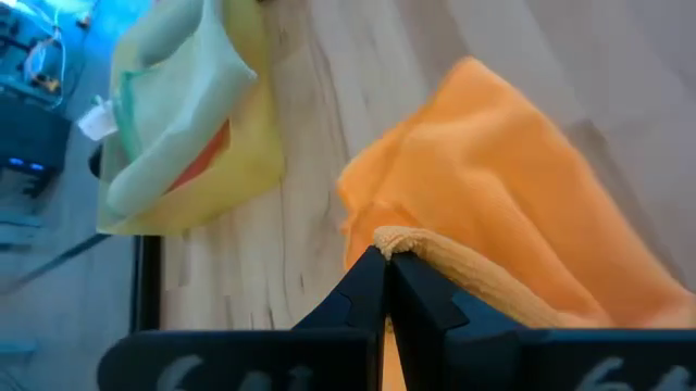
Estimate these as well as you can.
| the orange towel @ (412, 241) depth (from camera) | 101 millimetres. |
| Distance (the orange towel @ (412, 241), the surface at (179, 253)) | 331 millimetres. |
| farther one between the surface at (2, 115) and the surface at (144, 263) | The surface at (2, 115). |
